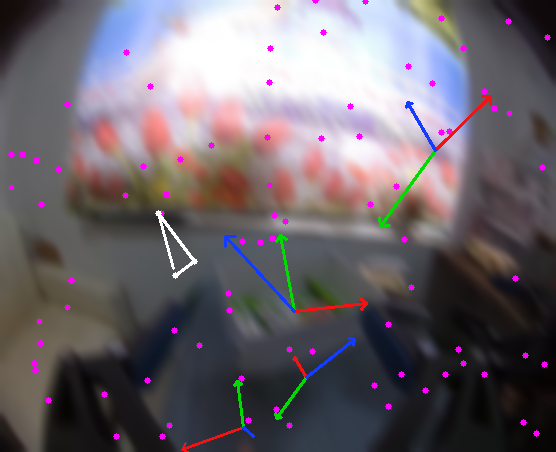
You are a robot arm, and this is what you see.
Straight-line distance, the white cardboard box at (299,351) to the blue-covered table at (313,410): 109 mm.
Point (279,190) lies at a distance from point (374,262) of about 308 mm.
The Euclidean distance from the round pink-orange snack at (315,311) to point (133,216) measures 589 mm.
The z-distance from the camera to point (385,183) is 597 mm.
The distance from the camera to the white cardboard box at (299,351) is 322 mm.
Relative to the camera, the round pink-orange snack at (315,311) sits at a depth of 437 mm.
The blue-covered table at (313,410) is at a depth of 256 mm.
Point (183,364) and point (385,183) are 713 mm apart.
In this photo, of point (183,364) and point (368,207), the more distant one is point (368,207).
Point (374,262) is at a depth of 481 mm.
